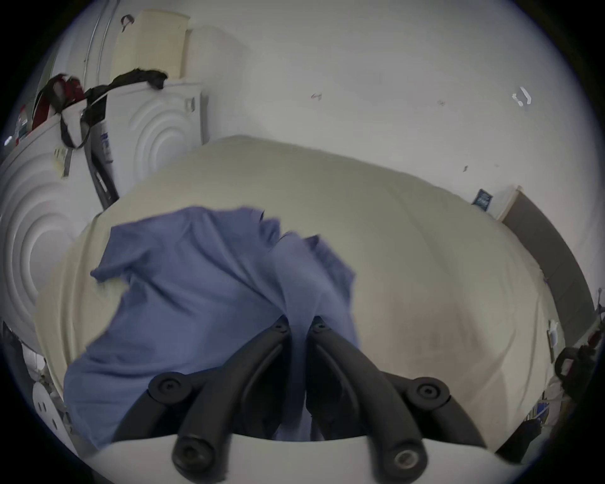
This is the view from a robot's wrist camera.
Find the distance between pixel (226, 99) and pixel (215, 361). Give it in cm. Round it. 111cm
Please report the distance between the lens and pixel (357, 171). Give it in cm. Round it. 61cm
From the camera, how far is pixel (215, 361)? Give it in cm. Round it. 14cm
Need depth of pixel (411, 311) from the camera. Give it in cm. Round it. 23cm
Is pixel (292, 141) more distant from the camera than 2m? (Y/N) N
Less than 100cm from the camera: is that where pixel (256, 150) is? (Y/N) Y
